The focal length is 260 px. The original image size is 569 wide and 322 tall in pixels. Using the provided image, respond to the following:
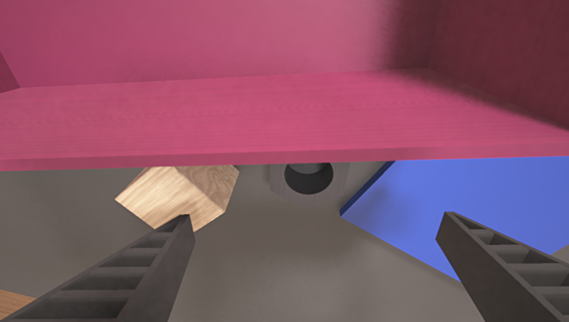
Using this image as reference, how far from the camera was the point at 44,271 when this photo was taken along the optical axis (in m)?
0.176

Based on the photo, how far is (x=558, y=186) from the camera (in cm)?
11.9

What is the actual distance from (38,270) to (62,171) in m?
0.096

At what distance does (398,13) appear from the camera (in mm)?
91

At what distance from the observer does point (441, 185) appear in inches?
4.80

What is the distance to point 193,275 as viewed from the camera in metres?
0.171

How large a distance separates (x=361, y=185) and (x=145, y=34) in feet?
0.371

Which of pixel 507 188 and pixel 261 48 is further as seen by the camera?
pixel 507 188

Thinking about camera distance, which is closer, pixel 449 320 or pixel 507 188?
pixel 507 188

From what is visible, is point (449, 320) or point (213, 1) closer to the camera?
point (213, 1)

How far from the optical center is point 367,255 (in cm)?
15.5

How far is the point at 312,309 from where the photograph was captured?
0.184m

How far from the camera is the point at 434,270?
159 mm

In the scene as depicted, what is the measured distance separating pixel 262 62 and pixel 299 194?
0.057m

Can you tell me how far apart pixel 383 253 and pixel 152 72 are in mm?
152

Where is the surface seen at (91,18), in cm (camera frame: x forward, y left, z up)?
(9.6, 7.1, 5.2)

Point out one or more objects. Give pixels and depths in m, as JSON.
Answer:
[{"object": "block", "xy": [180, 193], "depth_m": 0.099}]

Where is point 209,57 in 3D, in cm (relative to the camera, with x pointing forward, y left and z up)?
(10.0, 2.9, 4.0)
